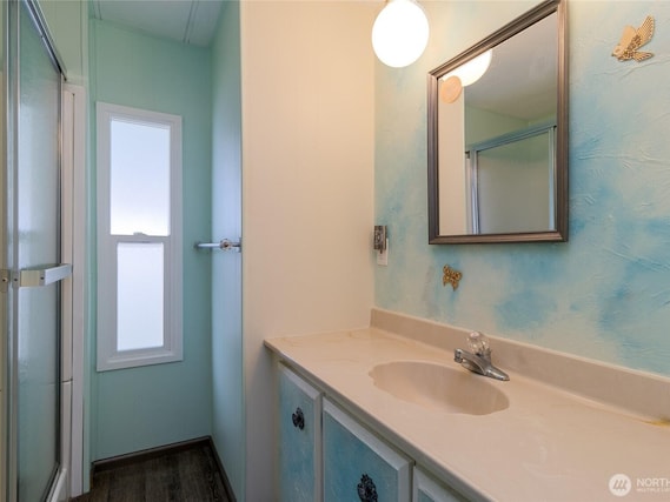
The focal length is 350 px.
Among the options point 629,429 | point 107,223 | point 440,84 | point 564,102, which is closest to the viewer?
point 629,429

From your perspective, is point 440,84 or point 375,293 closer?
point 440,84

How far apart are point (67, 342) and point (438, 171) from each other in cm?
179

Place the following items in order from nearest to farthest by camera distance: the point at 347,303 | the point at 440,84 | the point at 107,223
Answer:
1. the point at 440,84
2. the point at 347,303
3. the point at 107,223

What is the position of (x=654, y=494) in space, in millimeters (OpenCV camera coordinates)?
(501, 382, 546)

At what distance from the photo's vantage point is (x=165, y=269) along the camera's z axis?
7.01ft

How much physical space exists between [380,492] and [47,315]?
1366mm

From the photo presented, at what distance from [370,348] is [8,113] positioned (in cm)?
129

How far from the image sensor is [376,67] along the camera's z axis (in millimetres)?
1718

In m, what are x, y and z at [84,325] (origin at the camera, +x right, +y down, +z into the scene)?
(-1.20, 0.35, 1.70)

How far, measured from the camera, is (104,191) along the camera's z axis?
1.96m

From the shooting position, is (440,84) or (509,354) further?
(440,84)

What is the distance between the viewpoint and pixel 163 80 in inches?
83.4

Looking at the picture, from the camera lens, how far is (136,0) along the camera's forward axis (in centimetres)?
182

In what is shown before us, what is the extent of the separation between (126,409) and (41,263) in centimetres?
115

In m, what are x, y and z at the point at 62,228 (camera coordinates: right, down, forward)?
(-1.23, -0.10, 1.62)

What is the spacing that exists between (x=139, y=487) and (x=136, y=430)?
306 mm

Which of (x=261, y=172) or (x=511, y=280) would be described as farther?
(x=261, y=172)

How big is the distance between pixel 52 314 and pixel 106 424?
2.93 ft

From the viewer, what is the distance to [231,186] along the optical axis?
1.65m

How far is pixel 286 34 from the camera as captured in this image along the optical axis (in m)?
1.55

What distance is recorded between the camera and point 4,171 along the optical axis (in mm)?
888

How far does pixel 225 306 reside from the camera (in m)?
1.79
